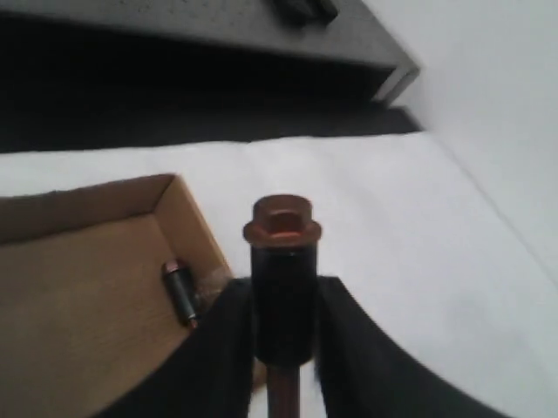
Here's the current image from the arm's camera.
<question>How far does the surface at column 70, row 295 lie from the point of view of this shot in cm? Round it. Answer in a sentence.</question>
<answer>The surface at column 70, row 295 has a depth from the camera of 24 centimeters.</answer>
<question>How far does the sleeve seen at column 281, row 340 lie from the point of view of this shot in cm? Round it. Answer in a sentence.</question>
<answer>The sleeve seen at column 281, row 340 has a depth from the camera of 11 centimeters.</answer>
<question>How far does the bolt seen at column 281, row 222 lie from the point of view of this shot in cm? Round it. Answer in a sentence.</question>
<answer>The bolt seen at column 281, row 222 has a depth from the camera of 10 centimeters.</answer>
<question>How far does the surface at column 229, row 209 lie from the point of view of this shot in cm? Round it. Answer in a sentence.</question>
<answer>The surface at column 229, row 209 has a depth from the camera of 31 centimeters.</answer>
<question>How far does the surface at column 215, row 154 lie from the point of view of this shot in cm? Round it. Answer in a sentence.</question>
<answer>The surface at column 215, row 154 has a depth from the camera of 33 centimeters.</answer>
